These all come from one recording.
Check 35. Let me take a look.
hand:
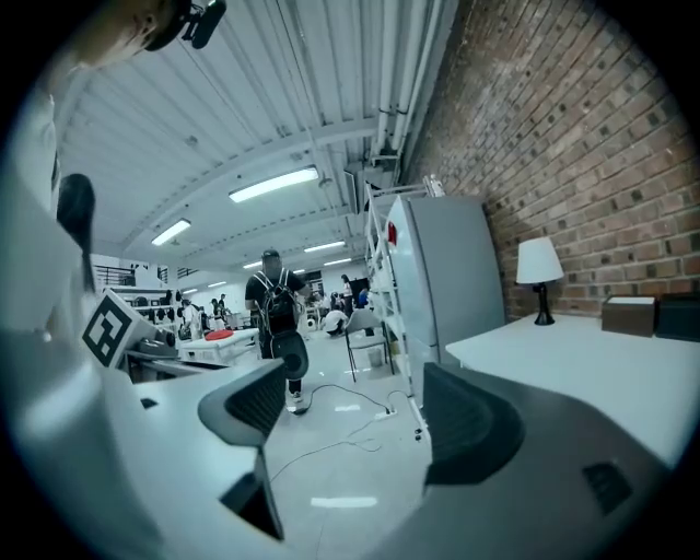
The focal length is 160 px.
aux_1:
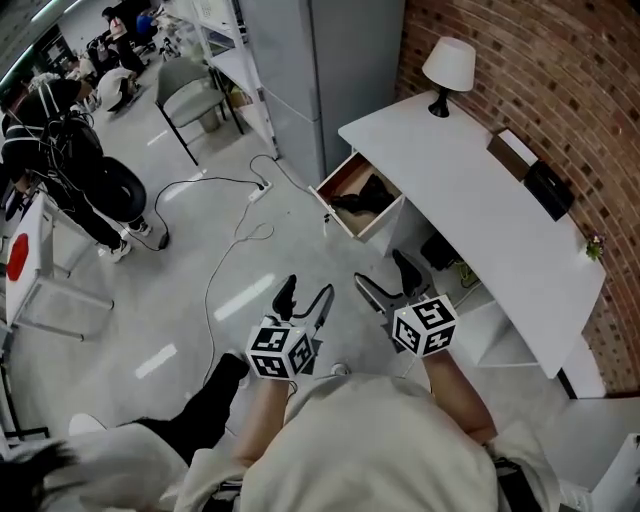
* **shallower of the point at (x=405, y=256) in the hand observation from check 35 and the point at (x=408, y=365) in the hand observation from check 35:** the point at (x=405, y=256) in the hand observation from check 35
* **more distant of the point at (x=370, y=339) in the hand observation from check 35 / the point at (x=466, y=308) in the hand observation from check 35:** the point at (x=370, y=339) in the hand observation from check 35
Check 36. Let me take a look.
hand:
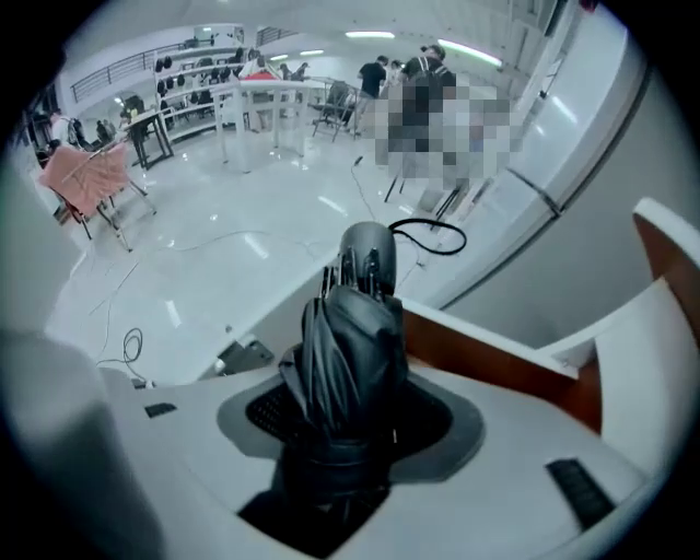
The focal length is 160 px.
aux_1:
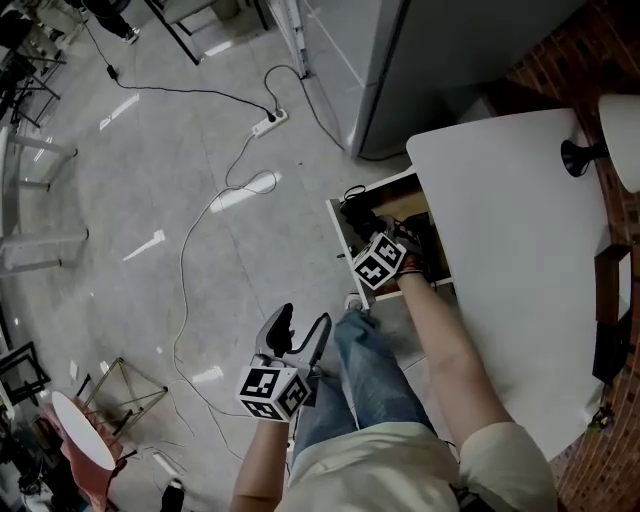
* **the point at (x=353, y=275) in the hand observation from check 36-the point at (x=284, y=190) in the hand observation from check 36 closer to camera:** the point at (x=353, y=275) in the hand observation from check 36
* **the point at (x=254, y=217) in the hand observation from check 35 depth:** 2.96 m
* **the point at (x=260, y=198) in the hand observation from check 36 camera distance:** 1.06 m
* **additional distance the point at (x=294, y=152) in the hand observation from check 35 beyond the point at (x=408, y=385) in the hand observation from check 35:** 0.30 m
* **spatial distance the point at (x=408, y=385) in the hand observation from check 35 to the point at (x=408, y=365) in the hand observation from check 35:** 0.21 m
